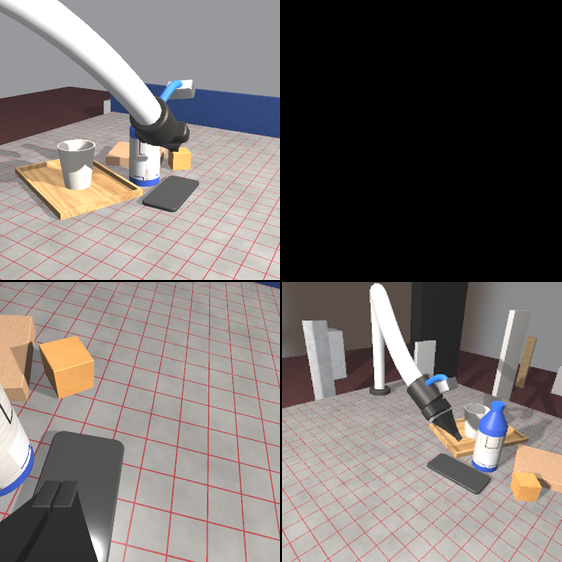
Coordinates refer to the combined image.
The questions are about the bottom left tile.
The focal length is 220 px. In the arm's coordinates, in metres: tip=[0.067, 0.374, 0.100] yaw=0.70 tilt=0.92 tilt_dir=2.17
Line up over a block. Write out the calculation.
Block: pixel (68, 366)
Where the gripper would land if lowered vertically: (74, 517)
Offset right in the image ≈ -0.021 m
Offset up in the image ≈ 0.137 m
Image right, in the arm's axes = (cos(yaw), sin(yaw)) = (cos(0.70), sin(0.70)) = (0.765, 0.644)
Image up, in the arm's axes = (-sin(yaw), cos(yaw)) = (-0.644, 0.765)
Move = offset right × image right + offset up × image up = -0.021 × (0.765, 0.644) + 0.137 × (-0.644, 0.765) = (-0.104, 0.091) m
Goal = tip + move = (0.067, 0.374) + (-0.104, 0.091) = (-0.037, 0.465) m
Length of the move = √((-0.104)² + 0.091²) = 0.138 m
Lined up before moving (within 0.02 m)? 0.138 ≥ 0.02, so no
